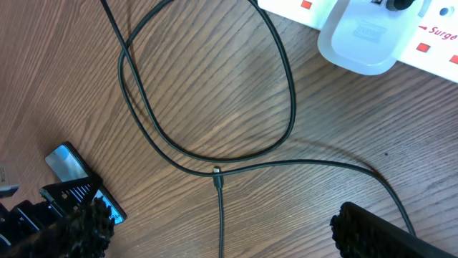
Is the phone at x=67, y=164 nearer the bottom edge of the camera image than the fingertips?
No.

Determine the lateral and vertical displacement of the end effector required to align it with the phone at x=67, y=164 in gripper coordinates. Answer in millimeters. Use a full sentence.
The in-plane displacement from the gripper axis to the phone at x=67, y=164 amounts to 253 mm left and 132 mm down.

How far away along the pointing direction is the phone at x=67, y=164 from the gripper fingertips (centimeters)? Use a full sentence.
To be level with the phone at x=67, y=164, the gripper must still advance 23.3 cm.

